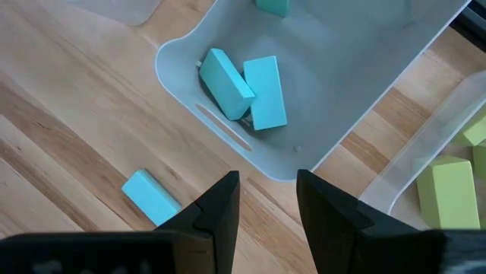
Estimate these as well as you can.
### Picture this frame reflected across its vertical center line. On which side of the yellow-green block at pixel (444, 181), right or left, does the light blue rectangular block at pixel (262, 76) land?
right

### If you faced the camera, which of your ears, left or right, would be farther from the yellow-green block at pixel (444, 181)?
right

